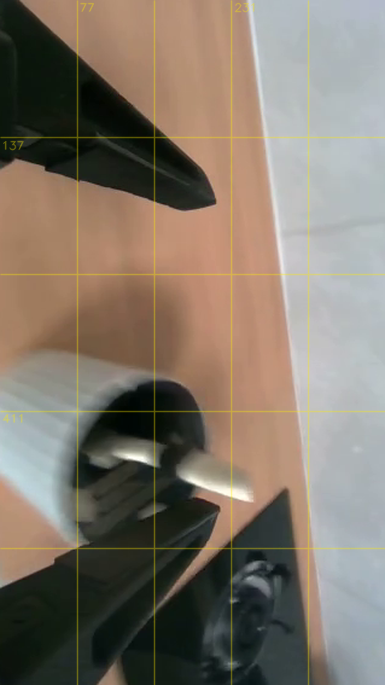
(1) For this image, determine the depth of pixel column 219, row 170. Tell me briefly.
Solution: I'd estimate 60.7 cm.
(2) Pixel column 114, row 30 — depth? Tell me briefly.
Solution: Estimated at 46.1 cm.
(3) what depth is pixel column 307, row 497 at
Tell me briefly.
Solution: Roughly 91.1 cm from the viewpoint.
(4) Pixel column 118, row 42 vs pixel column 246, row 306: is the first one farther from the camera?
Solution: Nope.
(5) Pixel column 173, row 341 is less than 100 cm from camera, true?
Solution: Yep.
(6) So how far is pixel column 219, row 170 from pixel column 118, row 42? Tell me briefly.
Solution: Approximately 22.2 cm.
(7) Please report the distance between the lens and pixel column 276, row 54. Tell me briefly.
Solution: It's about 63.7 cm away.
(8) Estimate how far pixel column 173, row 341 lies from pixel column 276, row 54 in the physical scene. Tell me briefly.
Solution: Straight line: 52.4 cm.
